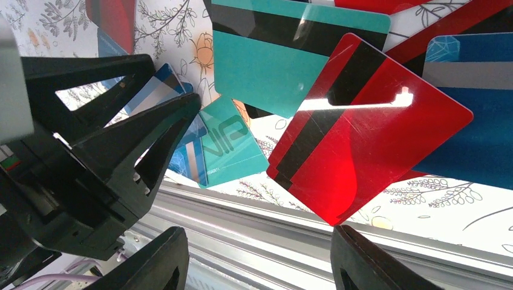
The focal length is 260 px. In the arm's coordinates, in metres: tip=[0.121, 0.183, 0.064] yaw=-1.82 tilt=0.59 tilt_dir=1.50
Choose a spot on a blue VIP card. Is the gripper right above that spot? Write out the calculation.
Blue VIP card: pixel (236, 159)
Where the gripper would land: (323, 165)
Offset right in the picture ~ -0.062 m
Offset up in the picture ~ -0.020 m (as if seen from straight overhead; perspective puts the point's pixel above the landing spot)
Picture right, in the arm's axes = (cos(yaw), sin(yaw)) = (cos(-1.82), sin(-1.82)) = (-0.247, -0.969)
Picture up, in the arm's axes = (-sin(yaw), cos(yaw)) = (0.969, -0.247)
Move = offset right * picture right + offset up * picture up = -0.062 * (-0.247, -0.969) + (-0.020) * (0.969, -0.247) = (-0.004, 0.065) m
Goal = tip + move = (0.121, 0.183) + (-0.004, 0.065) = (0.117, 0.248) m
Distance to move = sqrt((-0.004)**2 + 0.065**2) = 0.065 m
Lined up (within 0.02 m)? 0.065 >= 0.02, so no
